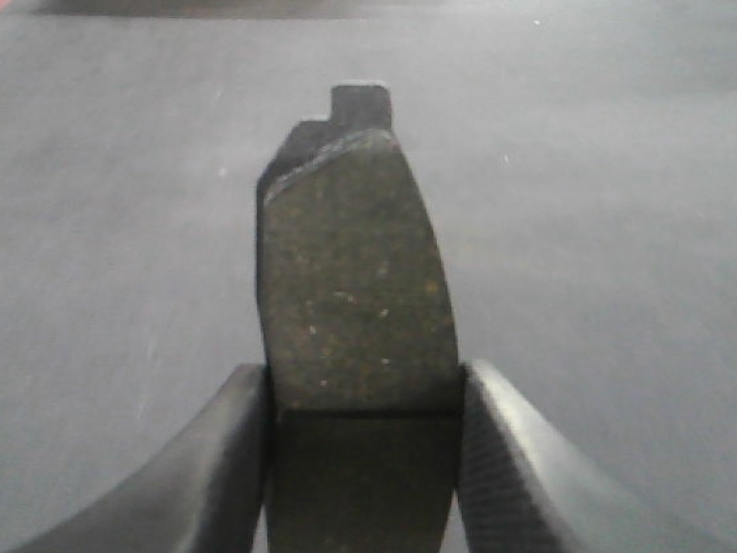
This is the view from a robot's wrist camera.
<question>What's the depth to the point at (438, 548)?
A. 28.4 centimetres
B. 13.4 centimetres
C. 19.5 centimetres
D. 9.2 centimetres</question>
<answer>B</answer>
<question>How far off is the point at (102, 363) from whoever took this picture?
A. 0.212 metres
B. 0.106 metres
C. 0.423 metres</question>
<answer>C</answer>
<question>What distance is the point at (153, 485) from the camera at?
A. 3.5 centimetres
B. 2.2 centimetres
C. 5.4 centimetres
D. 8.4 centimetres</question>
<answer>D</answer>
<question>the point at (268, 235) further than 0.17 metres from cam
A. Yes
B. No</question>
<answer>B</answer>
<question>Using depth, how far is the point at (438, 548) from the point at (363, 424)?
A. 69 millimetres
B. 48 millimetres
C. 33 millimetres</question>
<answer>C</answer>
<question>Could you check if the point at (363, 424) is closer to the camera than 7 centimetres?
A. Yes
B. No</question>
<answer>B</answer>
